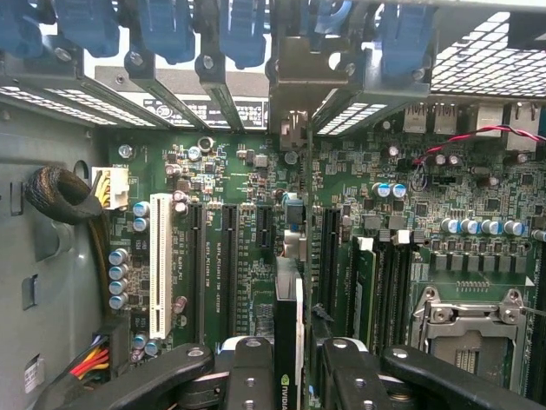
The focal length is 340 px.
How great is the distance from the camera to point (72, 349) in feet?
0.61

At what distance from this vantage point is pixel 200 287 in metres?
0.21

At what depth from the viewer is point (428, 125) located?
19.6 cm

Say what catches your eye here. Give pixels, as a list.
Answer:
- gpu (286,324)

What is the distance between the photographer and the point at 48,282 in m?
0.16

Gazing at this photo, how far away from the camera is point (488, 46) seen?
0.11 m

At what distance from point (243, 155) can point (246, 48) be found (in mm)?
121

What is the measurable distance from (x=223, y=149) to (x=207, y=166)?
0.046ft

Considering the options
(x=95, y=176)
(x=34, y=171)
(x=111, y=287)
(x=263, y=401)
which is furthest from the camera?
(x=111, y=287)

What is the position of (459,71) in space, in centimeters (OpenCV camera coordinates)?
(7.7, -5.5, 13.9)

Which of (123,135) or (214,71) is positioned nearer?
(214,71)

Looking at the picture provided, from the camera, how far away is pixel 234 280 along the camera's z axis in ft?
0.70

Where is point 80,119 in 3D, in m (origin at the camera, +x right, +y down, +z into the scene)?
(-0.098, -0.044, 0.174)

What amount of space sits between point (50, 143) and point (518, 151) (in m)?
0.26

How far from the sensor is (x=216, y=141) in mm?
208

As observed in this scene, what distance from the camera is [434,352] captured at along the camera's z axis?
218mm

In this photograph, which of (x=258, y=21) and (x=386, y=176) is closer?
(x=258, y=21)
